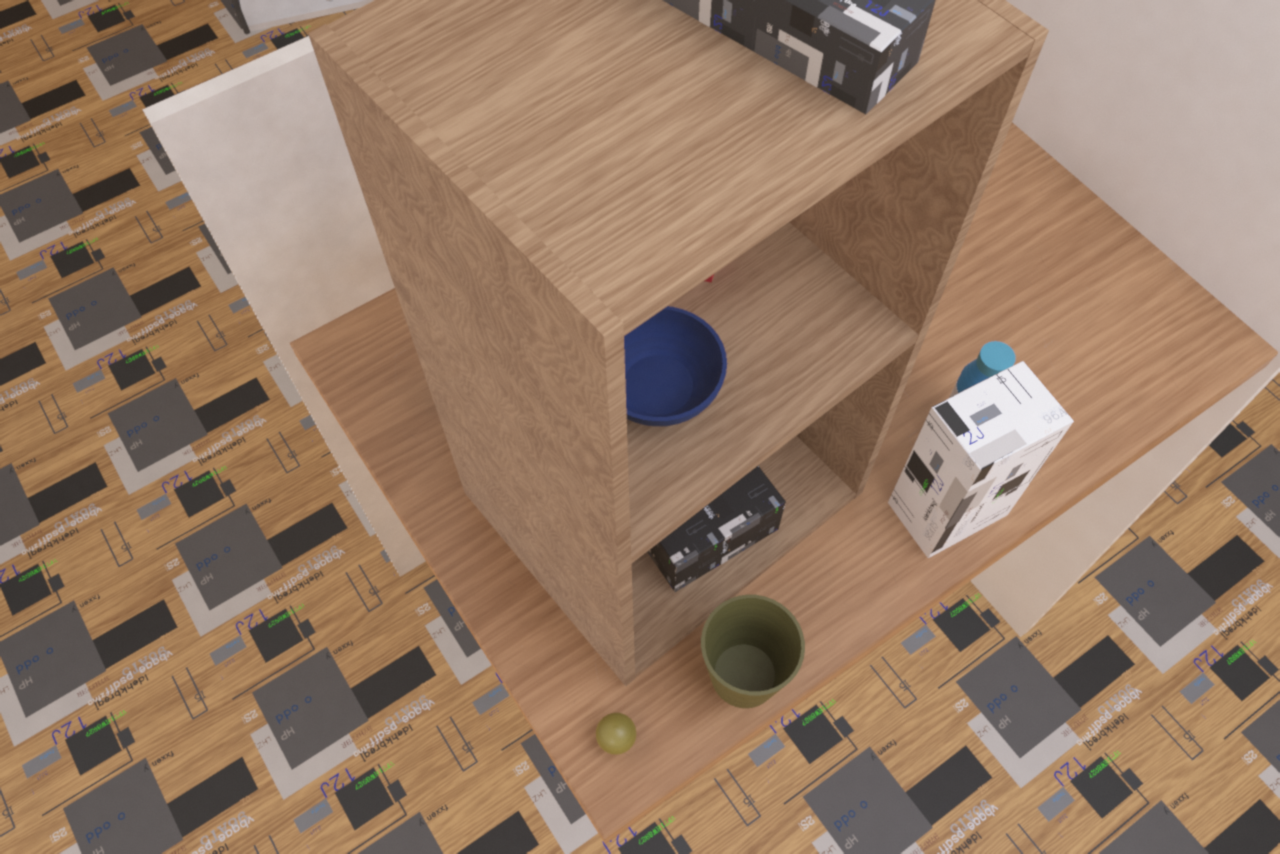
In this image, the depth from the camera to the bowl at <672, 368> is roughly 30 inches.
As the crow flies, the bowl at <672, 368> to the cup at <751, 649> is 12 inches.
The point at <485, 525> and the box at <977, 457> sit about 17 inches from each other.
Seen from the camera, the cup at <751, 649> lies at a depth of 37 inches.
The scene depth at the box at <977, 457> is 33 inches.
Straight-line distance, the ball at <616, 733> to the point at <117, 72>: 91 inches.
